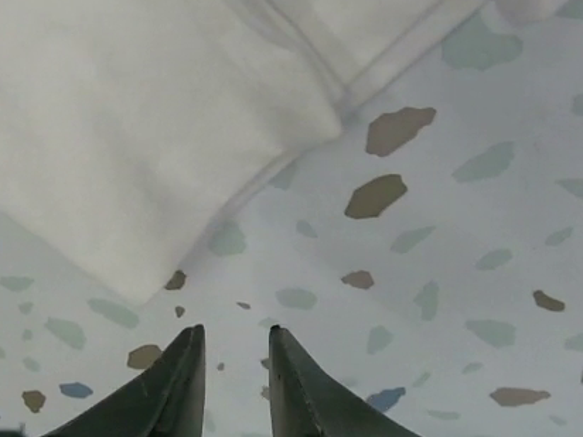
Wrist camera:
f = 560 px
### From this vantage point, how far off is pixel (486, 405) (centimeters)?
23.4 centimeters.

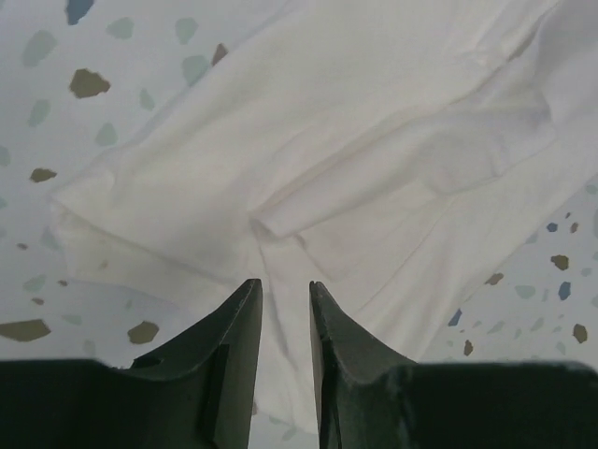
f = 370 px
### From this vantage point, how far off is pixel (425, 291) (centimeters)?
26.4 centimeters.

